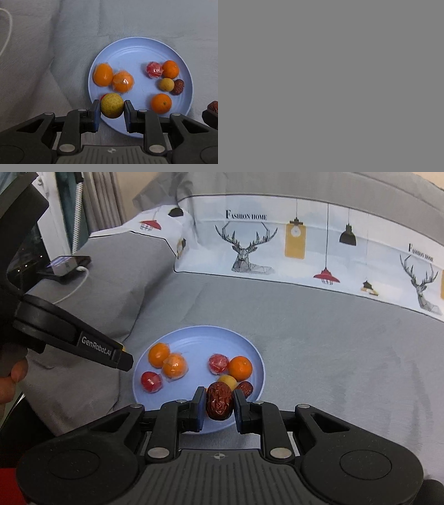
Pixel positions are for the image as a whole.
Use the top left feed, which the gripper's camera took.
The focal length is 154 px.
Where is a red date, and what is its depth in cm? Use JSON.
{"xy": [178, 87], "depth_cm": 27.2}
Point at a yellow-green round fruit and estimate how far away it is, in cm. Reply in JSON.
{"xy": [111, 105], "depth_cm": 13.1}
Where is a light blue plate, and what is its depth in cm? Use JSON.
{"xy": [138, 46], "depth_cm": 32.2}
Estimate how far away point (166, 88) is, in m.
0.273
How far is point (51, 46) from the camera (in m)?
0.286
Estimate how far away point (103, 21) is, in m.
0.370
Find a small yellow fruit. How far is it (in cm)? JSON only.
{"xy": [166, 84], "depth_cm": 27.2}
